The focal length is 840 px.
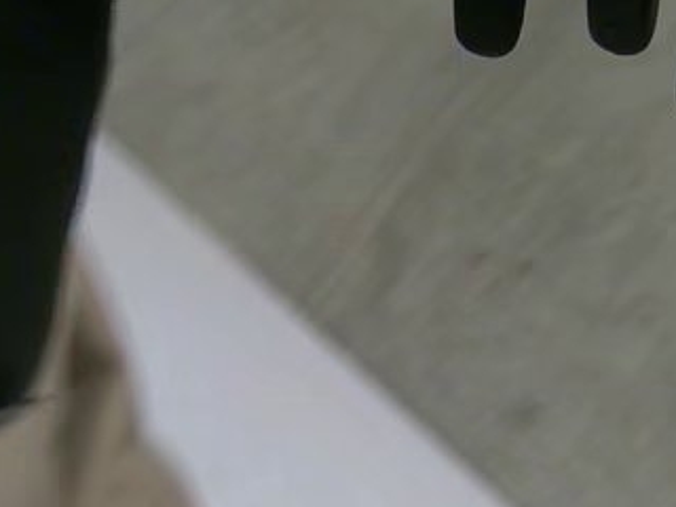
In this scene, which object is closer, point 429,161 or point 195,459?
point 195,459

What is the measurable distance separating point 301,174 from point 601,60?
0.279 m

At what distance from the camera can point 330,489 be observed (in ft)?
1.789

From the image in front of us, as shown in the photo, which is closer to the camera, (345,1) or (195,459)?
(195,459)

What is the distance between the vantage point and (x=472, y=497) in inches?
25.66

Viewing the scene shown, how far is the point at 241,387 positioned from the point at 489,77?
0.317 meters

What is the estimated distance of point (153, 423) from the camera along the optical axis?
0.503 m

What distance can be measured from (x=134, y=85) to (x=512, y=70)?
0.377 metres

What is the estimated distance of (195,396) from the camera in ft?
1.815

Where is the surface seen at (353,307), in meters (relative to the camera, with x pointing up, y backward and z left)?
(-0.048, -0.745, -0.015)

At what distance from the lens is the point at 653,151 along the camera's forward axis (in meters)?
0.622

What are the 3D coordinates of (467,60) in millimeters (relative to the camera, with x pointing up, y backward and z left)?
(157, -693, -108)

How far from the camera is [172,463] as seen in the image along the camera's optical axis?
1.571 feet

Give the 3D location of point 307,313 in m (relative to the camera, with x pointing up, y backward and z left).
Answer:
(-0.056, -0.768, 0.026)

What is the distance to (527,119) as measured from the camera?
26.34 inches

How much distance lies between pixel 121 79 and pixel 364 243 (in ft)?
0.996

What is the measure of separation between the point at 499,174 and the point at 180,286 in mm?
270

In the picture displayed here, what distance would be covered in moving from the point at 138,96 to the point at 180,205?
115 millimetres

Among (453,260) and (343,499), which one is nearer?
(343,499)

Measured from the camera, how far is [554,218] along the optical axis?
2.161 feet

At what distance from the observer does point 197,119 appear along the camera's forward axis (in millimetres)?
820
